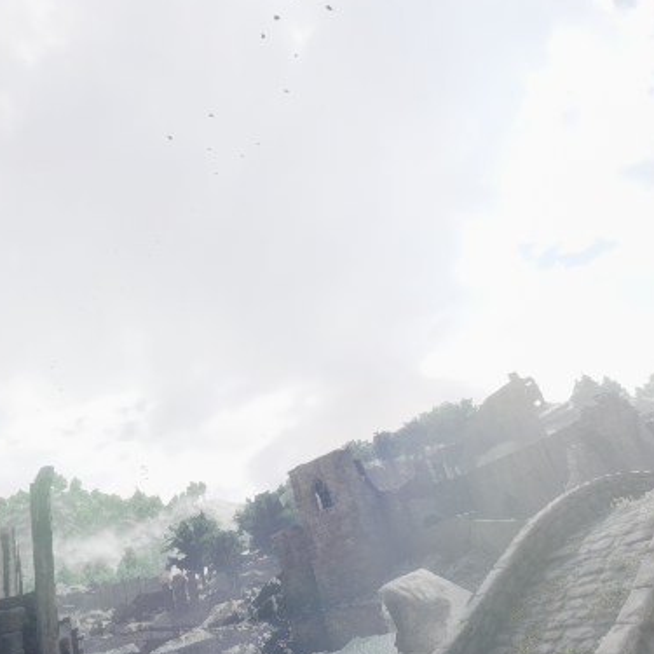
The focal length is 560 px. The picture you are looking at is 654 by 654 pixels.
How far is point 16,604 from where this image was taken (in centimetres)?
1146

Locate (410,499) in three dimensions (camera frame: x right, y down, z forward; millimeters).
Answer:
(7864, 16953, 54411)

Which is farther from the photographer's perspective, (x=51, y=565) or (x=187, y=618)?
(x=187, y=618)

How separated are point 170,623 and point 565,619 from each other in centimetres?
6830

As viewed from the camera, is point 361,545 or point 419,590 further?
point 361,545

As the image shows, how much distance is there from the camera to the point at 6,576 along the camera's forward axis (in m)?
27.1

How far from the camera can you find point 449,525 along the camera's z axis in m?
40.7

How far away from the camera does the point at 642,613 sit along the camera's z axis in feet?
24.4

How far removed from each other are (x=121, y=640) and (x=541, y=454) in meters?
57.5

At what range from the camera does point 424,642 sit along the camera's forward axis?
2667 cm

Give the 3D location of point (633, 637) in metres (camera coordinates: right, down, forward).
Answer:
(3.81, 3.92, 7.18)

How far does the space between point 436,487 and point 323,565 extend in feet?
43.8

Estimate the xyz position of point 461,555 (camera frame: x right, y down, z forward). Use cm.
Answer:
(916, 1606, 3920)

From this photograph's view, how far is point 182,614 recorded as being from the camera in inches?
2689

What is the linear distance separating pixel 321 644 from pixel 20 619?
30099 millimetres

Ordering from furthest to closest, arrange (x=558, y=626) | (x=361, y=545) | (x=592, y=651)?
(x=361, y=545), (x=558, y=626), (x=592, y=651)

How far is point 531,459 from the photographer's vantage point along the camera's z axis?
46.0 metres

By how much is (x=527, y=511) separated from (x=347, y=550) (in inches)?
588

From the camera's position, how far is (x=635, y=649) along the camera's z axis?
23.5 feet

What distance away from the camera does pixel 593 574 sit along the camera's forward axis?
403 inches

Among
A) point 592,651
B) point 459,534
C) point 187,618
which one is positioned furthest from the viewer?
point 187,618

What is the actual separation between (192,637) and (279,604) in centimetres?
879

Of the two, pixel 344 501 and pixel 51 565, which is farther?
pixel 344 501
